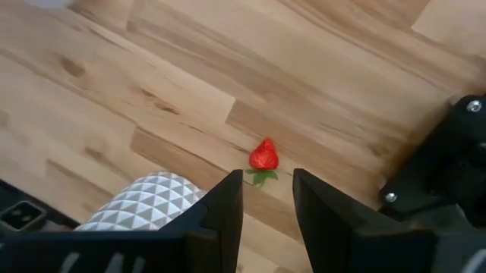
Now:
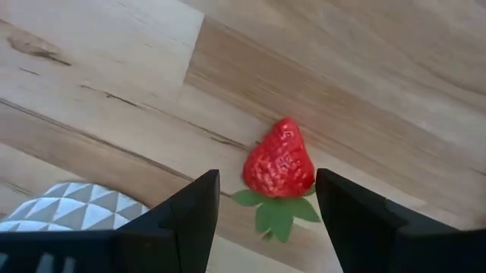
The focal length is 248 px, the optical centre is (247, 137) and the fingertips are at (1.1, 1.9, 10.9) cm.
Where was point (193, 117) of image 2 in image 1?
[227, 138]
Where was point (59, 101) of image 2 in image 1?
[168, 129]
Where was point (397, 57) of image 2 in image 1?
[309, 117]
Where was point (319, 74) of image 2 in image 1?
[280, 122]
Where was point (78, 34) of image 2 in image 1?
[185, 102]
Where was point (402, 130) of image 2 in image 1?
[315, 145]
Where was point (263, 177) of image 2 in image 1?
[257, 163]
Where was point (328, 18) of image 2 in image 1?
[281, 103]
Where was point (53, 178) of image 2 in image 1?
[150, 170]
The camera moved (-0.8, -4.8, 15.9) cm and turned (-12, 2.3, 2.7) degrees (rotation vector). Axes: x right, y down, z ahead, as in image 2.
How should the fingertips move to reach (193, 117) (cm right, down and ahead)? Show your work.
Same point in image 1: (227, 138)
Lens distortion: small
Corrected for the turn = (227, 138) rotated by (12, -2.3, -2.7) degrees = (215, 86)
Shift in y = 86 − 117 = -31 px
Pixels from centre = 86 − 137 = -51 px
Depth = (focal length × move down − pixels from centre × move ahead) ÷ shift = (248 × (-4.8) − (-51) × 15.9) ÷ (-31) = (-1190.4 − (-810.9)) ÷ (-31) = -379.5 ÷ (-31) = 12.2 cm
Right of the camera = (x − centre x) × depth ÷ focal length = (193 − 247) × 12.2 ÷ 248 = -2.7 cm
Down from the camera = (y − centre y) × depth ÷ focal length = (117 − 137) × 12.2 ÷ 248 = -1.0 cm
Offset = (right, down, depth) − fingertips = (-2.7, -1.0, 12.2) − (1.1, 1.9, 10.9) = (-3.8, -2.9, 1.3) cm
Would the fingertips close on that exact spot? no
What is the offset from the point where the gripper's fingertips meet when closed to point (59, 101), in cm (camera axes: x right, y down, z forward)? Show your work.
Same point in image 1: (168, 129)
Lens distortion: small
Corrected for the turn = (168, 129) rotated by (12, -2.3, -2.7) degrees = (153, 80)
Shift in x = 153 − 59 = 94 px
Pixels from centre = 153 − 247 = -94 px
Depth = (focal length × move right − pixels from centre × move ahead) ÷ shift = (248 × (-0.8) − (-94) × 15.9) ÷ 94 = (-198.4 − (-1494.6)) ÷ 94 = 1296.2 ÷ 94 = 13.8 cm
Right of the camera ≈ -10.7 cm
Down from the camera ≈ -2.0 cm
Offset = (right, down, depth) − fingertips = (-10.7, -2.0, 13.8) − (1.1, 1.9, 10.9) = (-11.8, -3.9, 2.9) cm
Would the fingertips close on that exact spot? no
